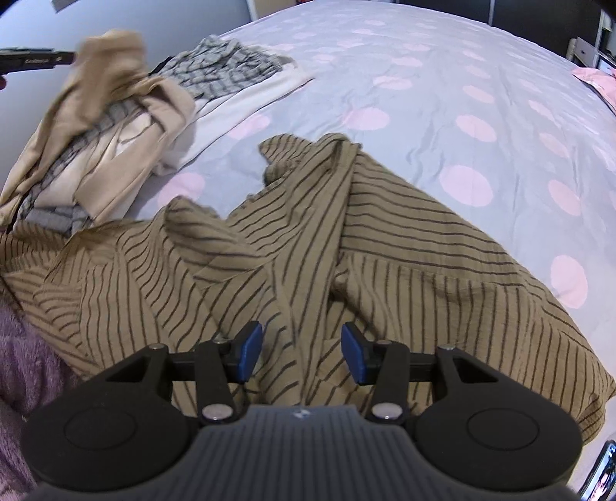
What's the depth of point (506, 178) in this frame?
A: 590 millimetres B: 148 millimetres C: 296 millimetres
C: 296 millimetres

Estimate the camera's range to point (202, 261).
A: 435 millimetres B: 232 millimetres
B: 232 millimetres

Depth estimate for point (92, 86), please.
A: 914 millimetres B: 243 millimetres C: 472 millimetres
B: 243 millimetres

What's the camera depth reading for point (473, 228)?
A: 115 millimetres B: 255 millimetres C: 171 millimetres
B: 255 millimetres

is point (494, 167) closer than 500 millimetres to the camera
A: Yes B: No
A: Yes

